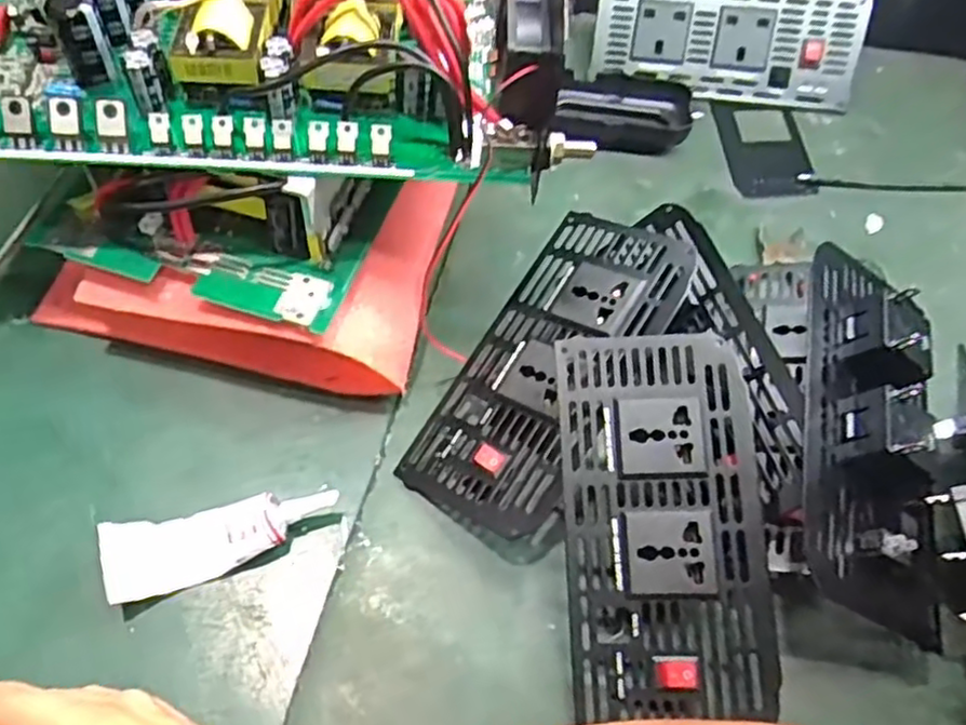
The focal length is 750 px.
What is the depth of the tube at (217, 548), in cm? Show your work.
Opposite edges: (98, 549), (336, 505)
Physical size ~ 12.5 cm
Size in pixels = sqrt((336 - 98)**2 + (549 - 505)**2) = 242 px
Depth = focal length * physical size / size in pixels = 750 * 12.5 / 242 = 38.7 cm
